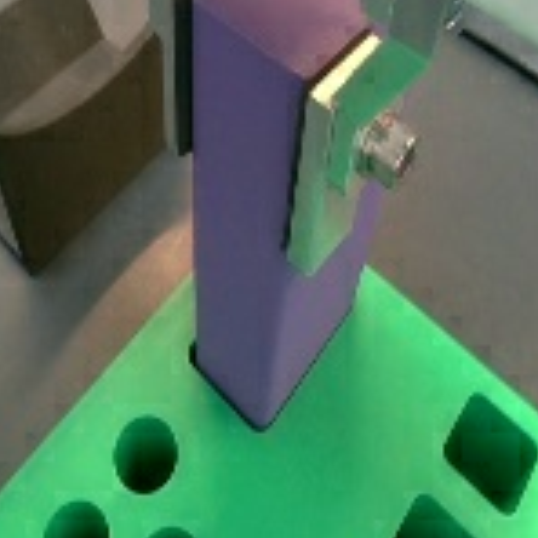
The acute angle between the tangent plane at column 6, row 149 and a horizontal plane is 87 deg.
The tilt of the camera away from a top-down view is 37 deg.
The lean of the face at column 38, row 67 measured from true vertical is 28 deg.
